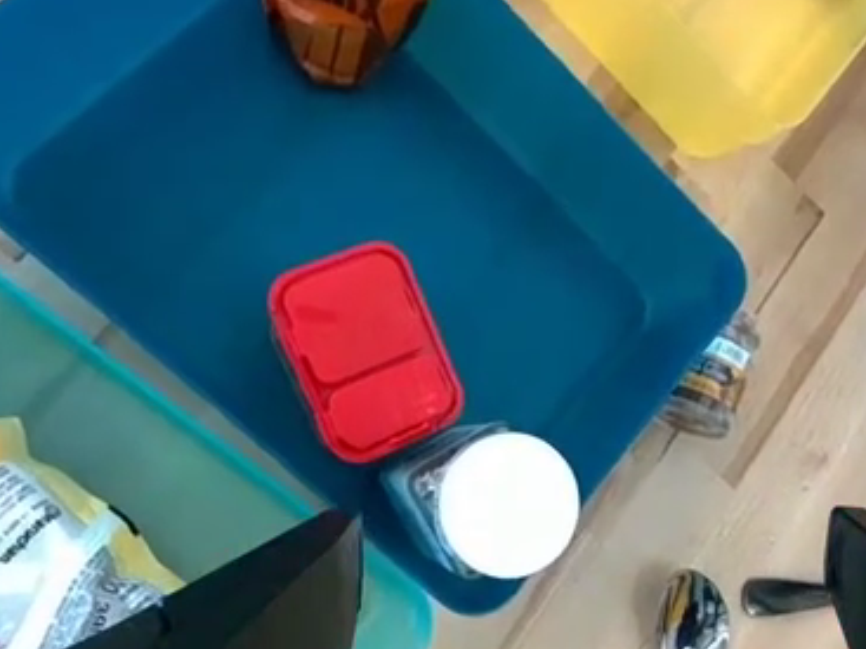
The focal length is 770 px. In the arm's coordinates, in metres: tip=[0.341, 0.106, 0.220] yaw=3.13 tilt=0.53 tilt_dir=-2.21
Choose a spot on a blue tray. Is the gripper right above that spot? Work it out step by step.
Blue tray: at (550, 232)
Spot straight below the gripper: (423, 496)
Gap right in the picture ≈ 0.078 m
Gap up in the picture ≈ 0.118 m
Picture right, in the arm's axes = (cos(yaw), sin(yaw)) = (cos(3.13), sin(3.13)) = (-1.000, 0.012)
Picture up, in the arm's axes = (-sin(yaw), cos(yaw)) = (-0.012, -1.000)
Move = gap right × picture right + gap up × picture up = 0.078 × (-1.000, 0.012) + 0.118 × (-0.012, -1.000) = (-0.079, -0.117) m
Goal = tip + move = (0.341, 0.106) + (-0.079, -0.117) = (0.262, -0.011) m
Length of the move = √((-0.079)² + (-0.117)²) = 0.141 m
Lined up (within 0.02 m)? 0.141 ≥ 0.02, so no
